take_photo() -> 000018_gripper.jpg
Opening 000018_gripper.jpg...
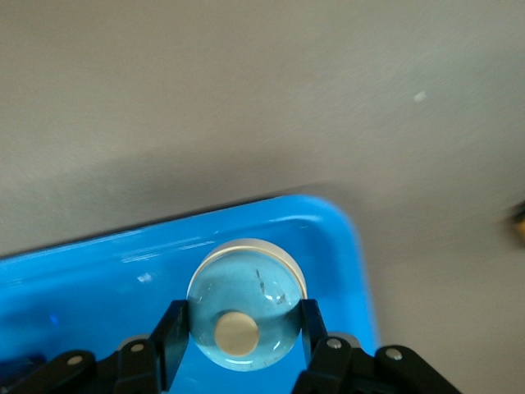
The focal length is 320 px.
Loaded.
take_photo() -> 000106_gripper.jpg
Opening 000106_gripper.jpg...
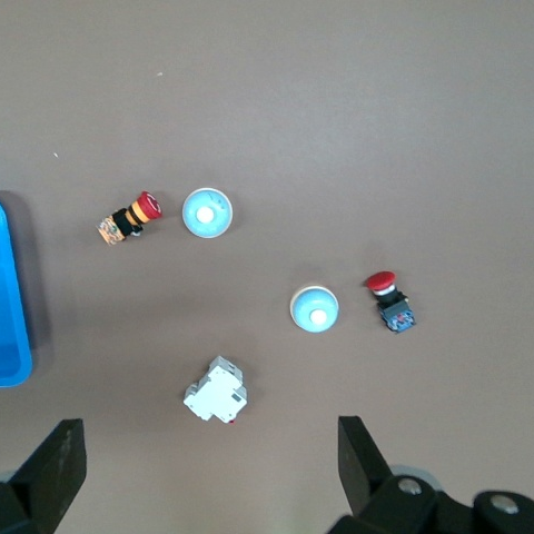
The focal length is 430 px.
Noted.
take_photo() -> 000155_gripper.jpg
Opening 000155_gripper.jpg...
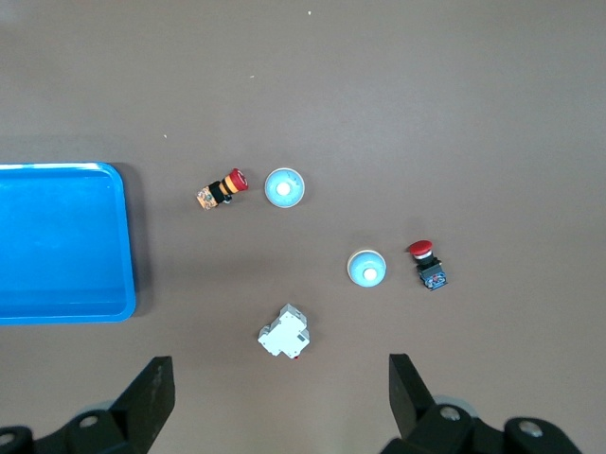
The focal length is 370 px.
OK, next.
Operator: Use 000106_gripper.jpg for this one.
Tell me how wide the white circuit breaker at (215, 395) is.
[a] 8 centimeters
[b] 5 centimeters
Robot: [a]
